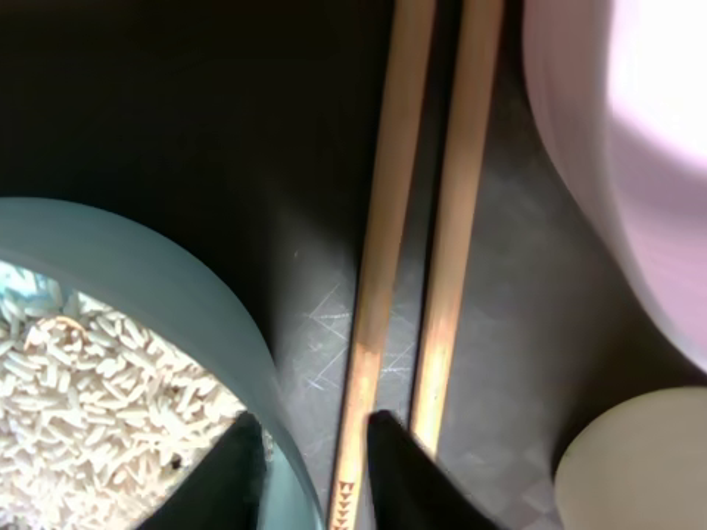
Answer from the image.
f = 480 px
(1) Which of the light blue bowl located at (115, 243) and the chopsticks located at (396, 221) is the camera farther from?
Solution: The chopsticks is further.
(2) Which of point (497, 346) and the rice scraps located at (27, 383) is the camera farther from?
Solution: Point (497, 346) is further.
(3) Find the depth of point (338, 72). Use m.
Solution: I'd say 0.091m.
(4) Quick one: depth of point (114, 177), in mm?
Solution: Approximately 95mm.
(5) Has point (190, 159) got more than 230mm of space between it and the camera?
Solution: no
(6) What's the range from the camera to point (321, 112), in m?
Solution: Around 0.094m.
